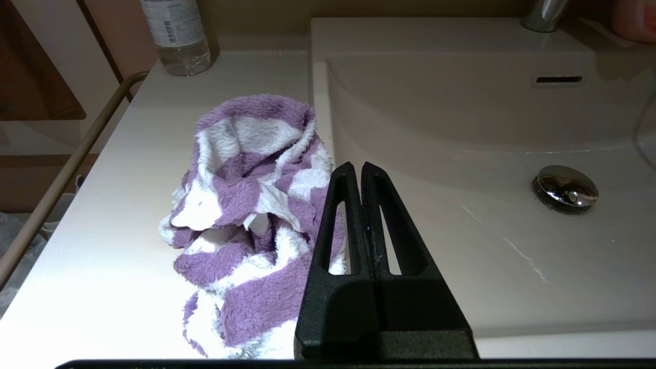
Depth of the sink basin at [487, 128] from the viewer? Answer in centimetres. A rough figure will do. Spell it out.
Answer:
Forty-four centimetres
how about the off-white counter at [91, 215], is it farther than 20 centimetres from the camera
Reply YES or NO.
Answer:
YES
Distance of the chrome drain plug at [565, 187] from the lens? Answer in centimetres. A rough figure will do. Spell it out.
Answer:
Thirty-seven centimetres
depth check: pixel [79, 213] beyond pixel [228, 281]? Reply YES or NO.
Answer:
YES
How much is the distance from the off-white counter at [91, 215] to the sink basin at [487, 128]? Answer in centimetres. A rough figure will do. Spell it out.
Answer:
Forty-six centimetres
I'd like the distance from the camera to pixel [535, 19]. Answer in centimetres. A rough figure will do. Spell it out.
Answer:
Forty-six centimetres
